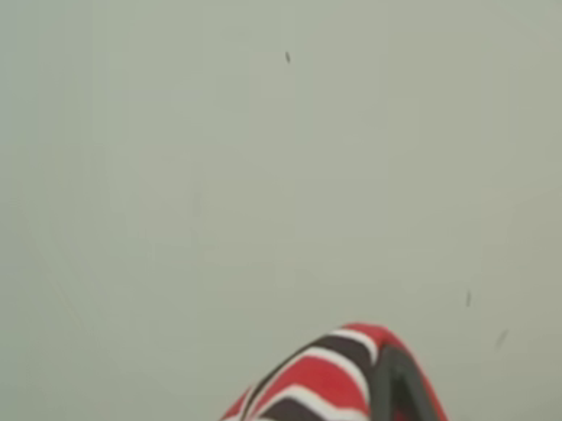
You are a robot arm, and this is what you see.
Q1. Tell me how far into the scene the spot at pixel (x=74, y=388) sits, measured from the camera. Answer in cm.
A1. 69.2 cm

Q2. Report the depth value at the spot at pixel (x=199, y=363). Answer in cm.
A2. 66.2 cm

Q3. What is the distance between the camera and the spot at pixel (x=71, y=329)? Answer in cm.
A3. 67.9 cm

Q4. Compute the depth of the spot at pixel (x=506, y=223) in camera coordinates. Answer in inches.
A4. 22.8 in

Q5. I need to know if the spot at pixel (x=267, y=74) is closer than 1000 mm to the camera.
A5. yes

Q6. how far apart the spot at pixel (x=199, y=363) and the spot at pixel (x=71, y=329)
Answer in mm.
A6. 122 mm

